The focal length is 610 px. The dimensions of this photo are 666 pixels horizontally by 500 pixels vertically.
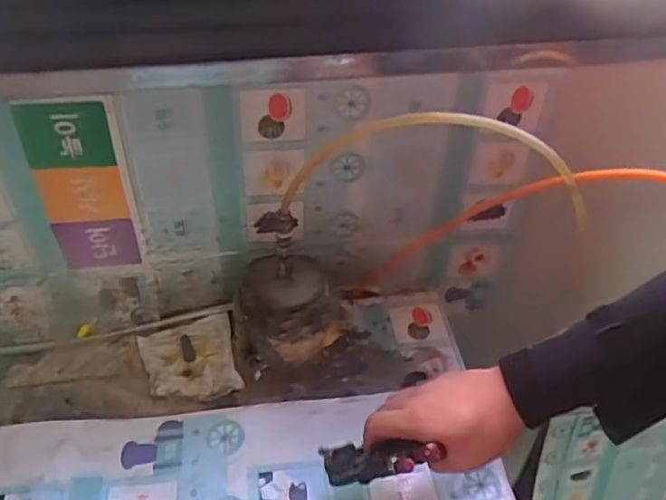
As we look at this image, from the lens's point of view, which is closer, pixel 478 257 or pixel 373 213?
pixel 373 213

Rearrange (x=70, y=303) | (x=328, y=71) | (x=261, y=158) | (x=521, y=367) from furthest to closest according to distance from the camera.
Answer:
1. (x=70, y=303)
2. (x=261, y=158)
3. (x=328, y=71)
4. (x=521, y=367)

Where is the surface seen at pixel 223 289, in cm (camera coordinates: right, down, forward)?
(-13.4, 4.8, 74.3)

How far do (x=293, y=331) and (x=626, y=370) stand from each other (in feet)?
1.021

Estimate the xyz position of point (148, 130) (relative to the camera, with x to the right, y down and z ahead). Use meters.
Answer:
(-0.175, -0.113, 0.578)

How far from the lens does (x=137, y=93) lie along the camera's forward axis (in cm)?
55.4

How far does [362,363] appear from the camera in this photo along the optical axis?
0.708 meters

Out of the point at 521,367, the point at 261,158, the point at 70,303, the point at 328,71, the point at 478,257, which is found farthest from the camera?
the point at 478,257

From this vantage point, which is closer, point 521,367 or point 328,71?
point 521,367

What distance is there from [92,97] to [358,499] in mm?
453

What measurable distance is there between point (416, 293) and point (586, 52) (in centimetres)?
33.5

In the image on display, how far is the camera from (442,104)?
2.049 feet

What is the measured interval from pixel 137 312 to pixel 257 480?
24.6cm

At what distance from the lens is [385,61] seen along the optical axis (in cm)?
56.6

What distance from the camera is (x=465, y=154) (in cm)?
66.8

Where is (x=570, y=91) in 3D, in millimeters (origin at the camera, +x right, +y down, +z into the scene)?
(243, -163, 624)

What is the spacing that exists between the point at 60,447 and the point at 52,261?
196 millimetres

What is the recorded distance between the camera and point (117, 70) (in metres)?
0.526

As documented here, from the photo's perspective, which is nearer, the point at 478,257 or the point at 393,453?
the point at 393,453

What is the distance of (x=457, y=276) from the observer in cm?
79.1

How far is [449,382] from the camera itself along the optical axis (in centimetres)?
52.8

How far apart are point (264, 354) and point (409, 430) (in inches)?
8.63

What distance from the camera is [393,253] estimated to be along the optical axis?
28.96 inches
